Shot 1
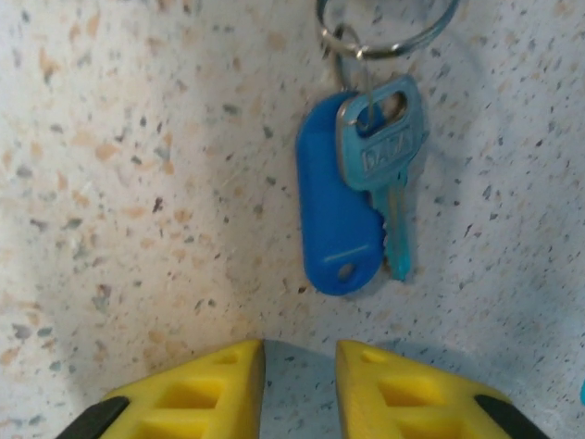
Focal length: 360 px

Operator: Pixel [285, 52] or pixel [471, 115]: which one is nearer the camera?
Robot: pixel [285, 52]
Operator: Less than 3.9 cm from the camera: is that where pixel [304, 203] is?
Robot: no
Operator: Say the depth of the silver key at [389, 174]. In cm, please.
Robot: roughly 8.0 cm
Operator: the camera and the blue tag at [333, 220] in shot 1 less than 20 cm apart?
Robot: yes
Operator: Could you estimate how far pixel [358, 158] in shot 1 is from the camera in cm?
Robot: roughly 7.5 cm
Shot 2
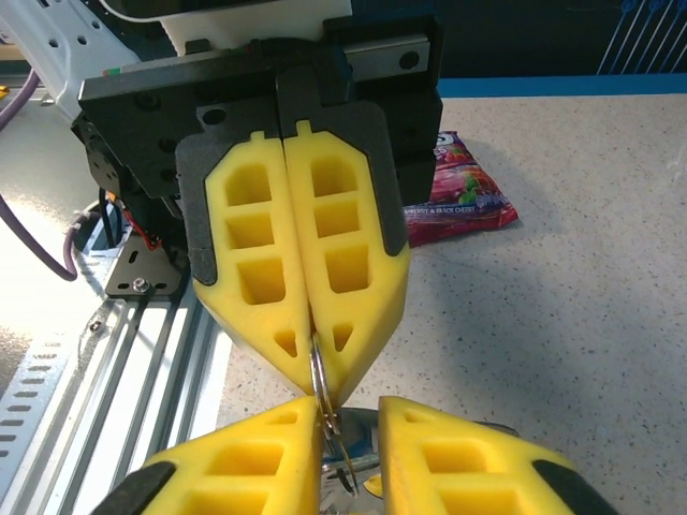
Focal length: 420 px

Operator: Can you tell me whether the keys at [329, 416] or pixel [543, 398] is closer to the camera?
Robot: the keys at [329, 416]
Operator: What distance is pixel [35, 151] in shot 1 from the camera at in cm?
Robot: roughly 5.6 cm
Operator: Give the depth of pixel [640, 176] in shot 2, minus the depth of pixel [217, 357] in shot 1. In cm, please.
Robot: 39.3 cm
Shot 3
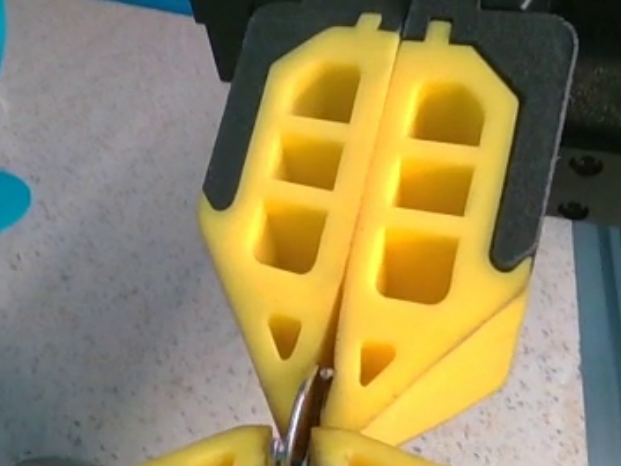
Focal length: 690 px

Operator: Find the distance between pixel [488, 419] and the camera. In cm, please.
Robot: roughly 34.1 cm
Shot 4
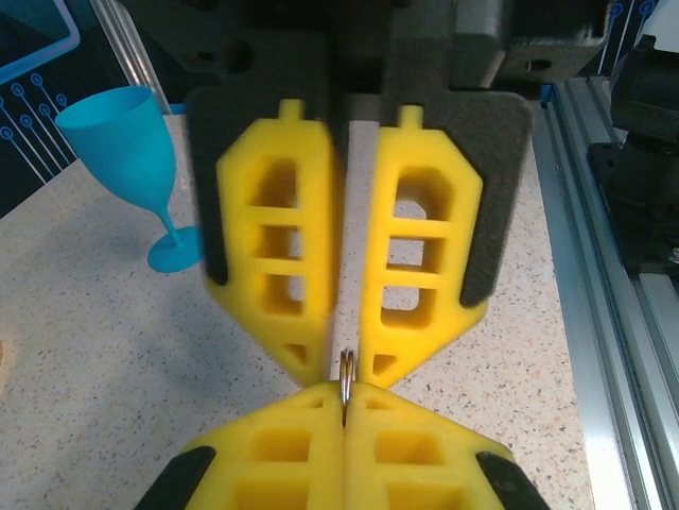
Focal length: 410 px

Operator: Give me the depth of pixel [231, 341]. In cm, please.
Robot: roughly 35.3 cm
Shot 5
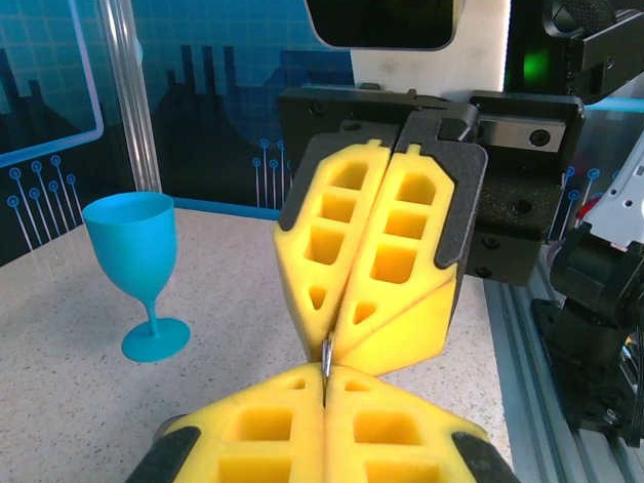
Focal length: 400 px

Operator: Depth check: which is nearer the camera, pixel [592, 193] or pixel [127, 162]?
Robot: pixel [592, 193]
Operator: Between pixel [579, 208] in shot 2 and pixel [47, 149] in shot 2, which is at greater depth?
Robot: pixel [47, 149] in shot 2
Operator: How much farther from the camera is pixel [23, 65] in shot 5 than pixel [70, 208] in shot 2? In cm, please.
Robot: 12.3 cm
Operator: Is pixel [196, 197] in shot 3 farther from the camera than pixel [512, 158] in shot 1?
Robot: yes
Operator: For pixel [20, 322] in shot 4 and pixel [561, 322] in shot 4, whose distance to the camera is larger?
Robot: pixel [20, 322] in shot 4
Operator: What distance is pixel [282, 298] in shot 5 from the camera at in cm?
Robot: roughly 53.5 cm
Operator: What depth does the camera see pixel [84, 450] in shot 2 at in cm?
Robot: roughly 29.8 cm
